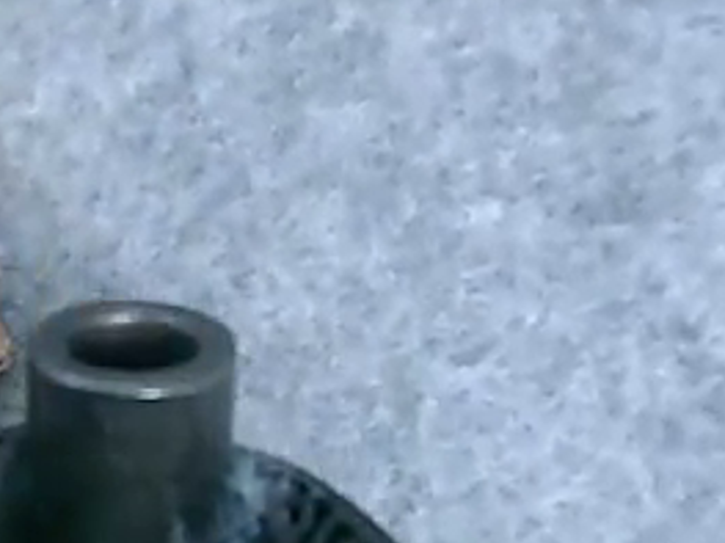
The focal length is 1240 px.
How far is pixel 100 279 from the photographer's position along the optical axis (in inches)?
6.63

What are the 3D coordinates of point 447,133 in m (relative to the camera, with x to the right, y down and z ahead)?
(0.011, -0.018, 0.162)

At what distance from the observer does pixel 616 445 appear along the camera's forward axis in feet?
0.527

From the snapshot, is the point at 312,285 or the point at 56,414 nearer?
the point at 56,414

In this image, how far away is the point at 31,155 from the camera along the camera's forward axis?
0.170 meters

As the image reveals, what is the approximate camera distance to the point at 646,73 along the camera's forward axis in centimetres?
15.9

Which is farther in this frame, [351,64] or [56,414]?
[351,64]

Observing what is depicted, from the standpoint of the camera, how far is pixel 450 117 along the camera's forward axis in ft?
0.532

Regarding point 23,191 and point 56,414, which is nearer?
point 56,414

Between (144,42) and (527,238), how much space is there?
57 mm

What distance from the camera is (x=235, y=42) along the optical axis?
0.543 ft

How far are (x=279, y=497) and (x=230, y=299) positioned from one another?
5.5 cm

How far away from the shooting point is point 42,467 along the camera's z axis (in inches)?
4.10

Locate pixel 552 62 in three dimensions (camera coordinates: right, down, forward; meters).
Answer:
(0.024, -0.026, 0.161)

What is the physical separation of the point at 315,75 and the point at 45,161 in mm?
40

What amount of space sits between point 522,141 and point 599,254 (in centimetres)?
1.7

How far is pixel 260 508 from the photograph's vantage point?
113 millimetres
